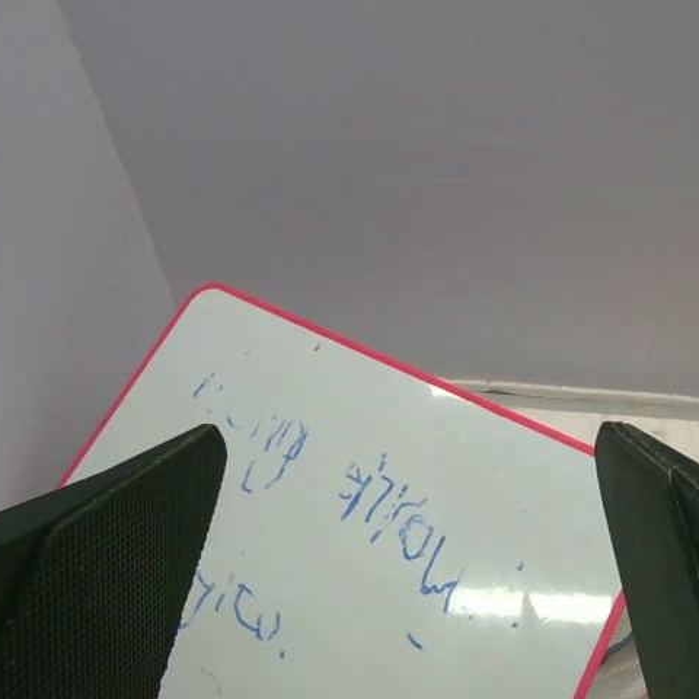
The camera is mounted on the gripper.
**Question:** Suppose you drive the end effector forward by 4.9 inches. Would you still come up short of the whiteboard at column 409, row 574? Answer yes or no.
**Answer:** No.

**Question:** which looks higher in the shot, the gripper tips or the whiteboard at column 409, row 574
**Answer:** The gripper tips.

